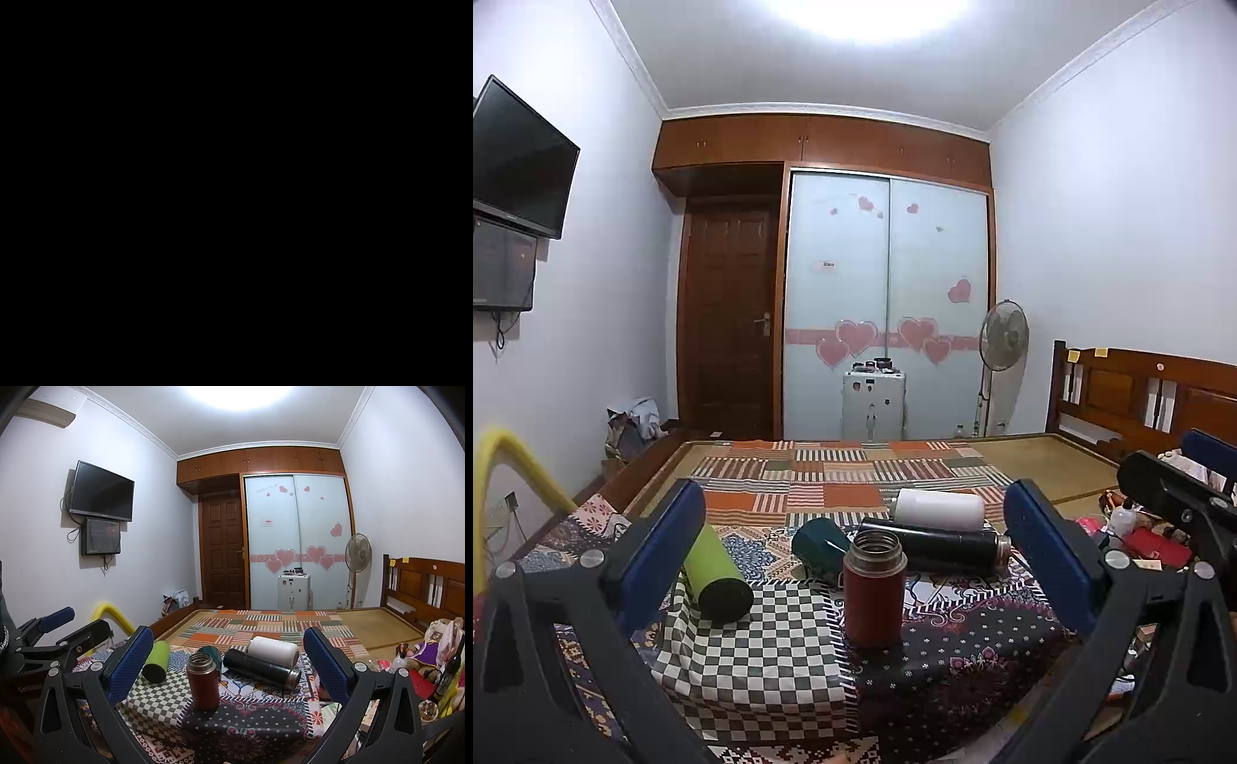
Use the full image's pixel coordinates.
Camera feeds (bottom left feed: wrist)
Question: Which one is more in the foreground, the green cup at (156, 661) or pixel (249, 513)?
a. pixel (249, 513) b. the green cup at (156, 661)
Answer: b

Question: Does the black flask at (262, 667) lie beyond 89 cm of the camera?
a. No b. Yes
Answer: a

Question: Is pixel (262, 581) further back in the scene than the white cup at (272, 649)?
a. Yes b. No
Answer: a

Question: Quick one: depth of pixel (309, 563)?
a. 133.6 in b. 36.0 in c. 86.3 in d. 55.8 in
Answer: c

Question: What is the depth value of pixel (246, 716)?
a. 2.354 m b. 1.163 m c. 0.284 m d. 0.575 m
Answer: c

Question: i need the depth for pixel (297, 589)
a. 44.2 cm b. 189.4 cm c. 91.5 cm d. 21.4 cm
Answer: b

